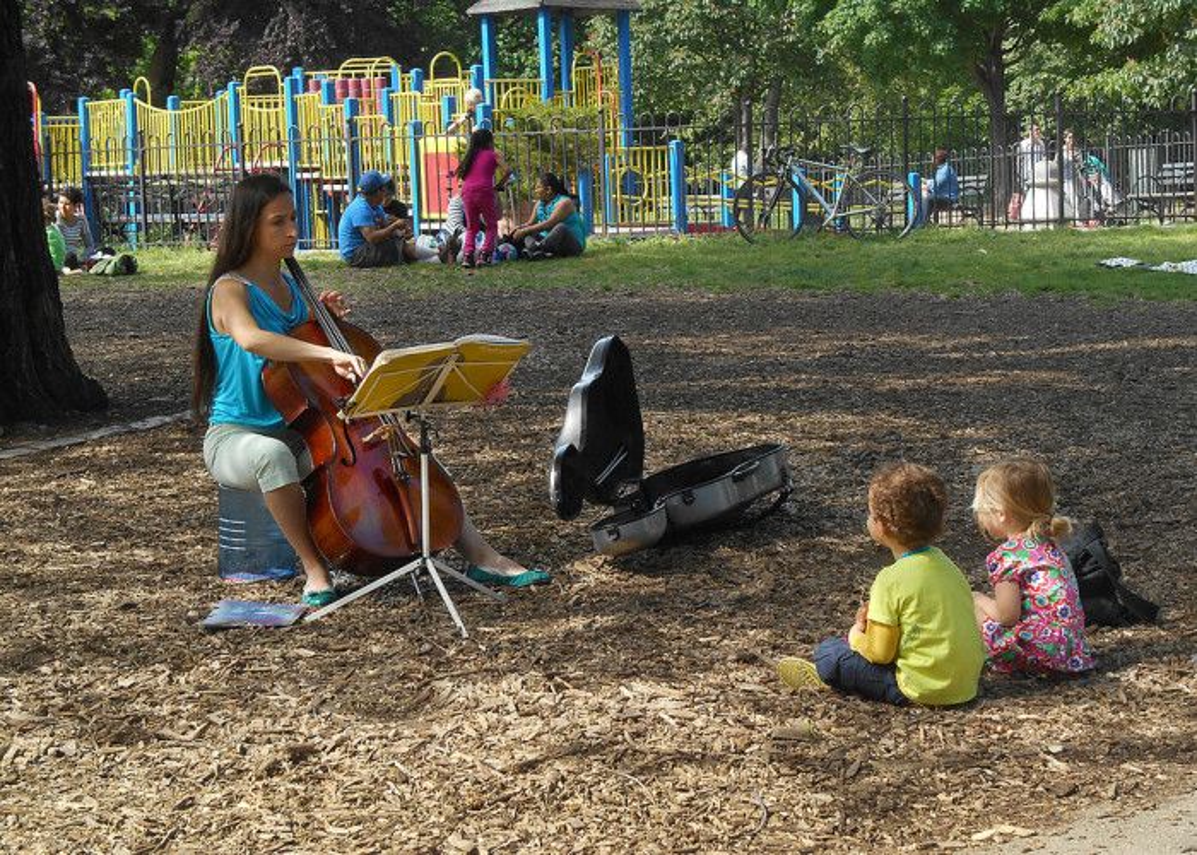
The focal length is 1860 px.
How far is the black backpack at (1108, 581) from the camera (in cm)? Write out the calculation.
Endpoints: (1095, 520), (1125, 627)
Physical size ≈ 32.9 cm
Size in the image = √((1125 - 1095)² + (627 - 520)²) = 111 px
Depth = focal length × physical size / size in the image = 1860 × 32.9 / 111 = 551.3 cm
